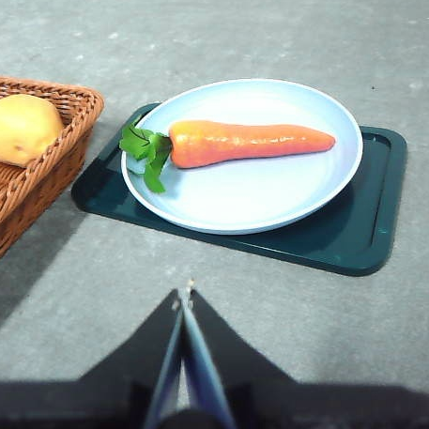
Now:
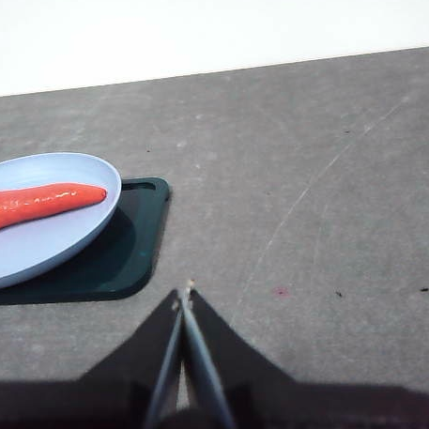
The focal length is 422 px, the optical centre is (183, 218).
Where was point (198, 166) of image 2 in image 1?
out of view
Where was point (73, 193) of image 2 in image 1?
[302, 139]
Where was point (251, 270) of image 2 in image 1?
out of view
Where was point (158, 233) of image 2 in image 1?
[395, 205]
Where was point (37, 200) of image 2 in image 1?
[264, 140]
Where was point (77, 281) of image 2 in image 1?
[307, 244]
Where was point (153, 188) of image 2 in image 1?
[387, 143]
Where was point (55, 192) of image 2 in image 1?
[284, 135]
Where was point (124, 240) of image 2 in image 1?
[355, 206]
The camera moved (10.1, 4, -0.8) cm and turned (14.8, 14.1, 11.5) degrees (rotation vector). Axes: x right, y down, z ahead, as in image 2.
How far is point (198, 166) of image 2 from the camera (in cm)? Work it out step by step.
In image 1: out of view, so can't triangulate
Estimated depth ≈ 44.1 cm
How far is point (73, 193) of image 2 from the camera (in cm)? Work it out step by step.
In image 1: (302, 139)
Lens distortion: small
Corrected for the turn = (302, 139) rotated by (-14.8, -14.1, -11.5) degrees = (188, 239)
Disparity in x = 188 - 73 = 115 px
Pixels from centre = 188 - 183 = 5 px
Depth = (focal length × move right - pixels from centre × move ahead) / disparity = (422 × 10.1 - 5 × (-0.8)) / 115 = (4262.2 - (-4)) / 115 = 4266.2 / 115 = 37.1 cm
